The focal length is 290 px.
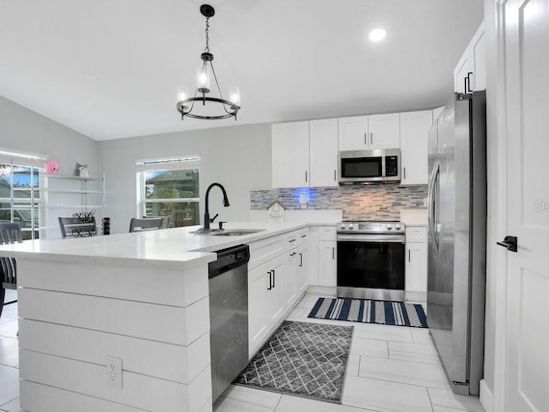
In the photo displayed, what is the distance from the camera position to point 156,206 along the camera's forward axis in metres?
5.56

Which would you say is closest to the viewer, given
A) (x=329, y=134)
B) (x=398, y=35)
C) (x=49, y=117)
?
(x=398, y=35)

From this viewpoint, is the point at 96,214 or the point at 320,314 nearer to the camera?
the point at 320,314

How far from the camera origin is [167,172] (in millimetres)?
5413

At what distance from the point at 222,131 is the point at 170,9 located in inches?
91.0

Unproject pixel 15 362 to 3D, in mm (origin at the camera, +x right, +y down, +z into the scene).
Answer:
(-1864, 1129, 2172)

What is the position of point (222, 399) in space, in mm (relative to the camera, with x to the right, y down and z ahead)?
(-297, 1111, 1681)

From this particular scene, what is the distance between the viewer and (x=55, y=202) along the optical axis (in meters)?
5.23

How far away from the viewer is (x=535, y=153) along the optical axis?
1122 mm

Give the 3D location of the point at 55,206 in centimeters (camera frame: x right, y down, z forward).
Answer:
(-367, 2, 502)

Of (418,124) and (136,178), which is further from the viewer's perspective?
(136,178)

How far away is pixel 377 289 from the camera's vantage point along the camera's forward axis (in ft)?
11.1

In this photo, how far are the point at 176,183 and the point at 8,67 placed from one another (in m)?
2.60

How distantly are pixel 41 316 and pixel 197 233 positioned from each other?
105cm

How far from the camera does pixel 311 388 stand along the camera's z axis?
1751mm

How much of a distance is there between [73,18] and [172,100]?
1.45 metres

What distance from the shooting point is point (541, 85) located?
107 centimetres

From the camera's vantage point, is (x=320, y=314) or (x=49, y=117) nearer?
(x=320, y=314)

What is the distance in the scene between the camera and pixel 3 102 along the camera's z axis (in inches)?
174

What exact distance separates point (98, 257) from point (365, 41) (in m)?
2.94

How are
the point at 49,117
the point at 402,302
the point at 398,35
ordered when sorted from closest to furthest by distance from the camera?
the point at 398,35, the point at 402,302, the point at 49,117

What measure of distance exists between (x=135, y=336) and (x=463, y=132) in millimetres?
1959

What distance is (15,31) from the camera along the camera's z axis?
3181mm
